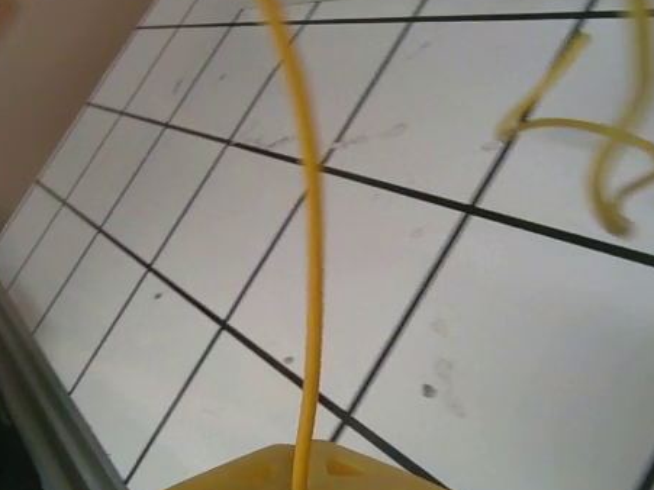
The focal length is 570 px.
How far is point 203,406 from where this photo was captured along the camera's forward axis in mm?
282

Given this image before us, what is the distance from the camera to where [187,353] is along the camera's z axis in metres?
0.31

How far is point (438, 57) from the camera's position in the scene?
301mm

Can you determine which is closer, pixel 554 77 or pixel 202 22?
pixel 554 77

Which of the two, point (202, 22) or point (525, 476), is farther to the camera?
point (202, 22)

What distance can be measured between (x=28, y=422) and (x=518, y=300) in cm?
33.4

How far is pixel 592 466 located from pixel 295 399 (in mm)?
121

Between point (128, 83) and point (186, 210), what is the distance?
0.808ft

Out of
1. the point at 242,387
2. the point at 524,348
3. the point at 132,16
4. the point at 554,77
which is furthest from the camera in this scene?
the point at 132,16

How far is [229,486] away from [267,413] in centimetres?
18.9

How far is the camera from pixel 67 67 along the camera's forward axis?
25.66 inches

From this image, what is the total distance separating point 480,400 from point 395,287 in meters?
0.06

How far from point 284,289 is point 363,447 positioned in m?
0.10

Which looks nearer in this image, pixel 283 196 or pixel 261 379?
pixel 261 379

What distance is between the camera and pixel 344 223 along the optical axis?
0.28 meters

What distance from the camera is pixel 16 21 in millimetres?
609

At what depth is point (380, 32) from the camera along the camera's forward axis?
341mm

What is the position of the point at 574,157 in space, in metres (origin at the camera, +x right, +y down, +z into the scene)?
(0.095, -0.033, 0.227)

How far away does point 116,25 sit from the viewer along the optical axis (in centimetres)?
67.4

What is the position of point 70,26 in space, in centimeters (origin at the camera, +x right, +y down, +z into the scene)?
(-29.5, -25.1, 64.4)

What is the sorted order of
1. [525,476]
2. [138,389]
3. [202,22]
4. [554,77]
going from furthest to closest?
[202,22]
[138,389]
[554,77]
[525,476]

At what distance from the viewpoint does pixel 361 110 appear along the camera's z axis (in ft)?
1.04

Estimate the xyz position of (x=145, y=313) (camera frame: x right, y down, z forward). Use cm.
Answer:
(-11.4, 4.3, 35.3)
